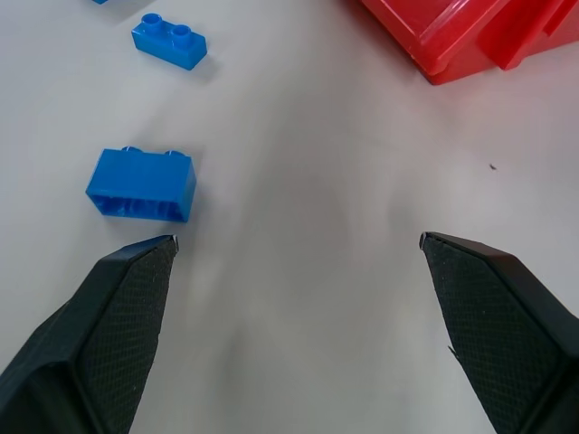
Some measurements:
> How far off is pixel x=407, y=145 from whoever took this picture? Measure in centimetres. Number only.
16.2
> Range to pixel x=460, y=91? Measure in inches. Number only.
7.1
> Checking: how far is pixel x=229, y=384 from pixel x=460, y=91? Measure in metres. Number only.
0.173
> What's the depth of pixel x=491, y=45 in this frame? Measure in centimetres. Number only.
16.5
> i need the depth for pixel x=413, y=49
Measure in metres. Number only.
0.156
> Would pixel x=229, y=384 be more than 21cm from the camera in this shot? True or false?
False.
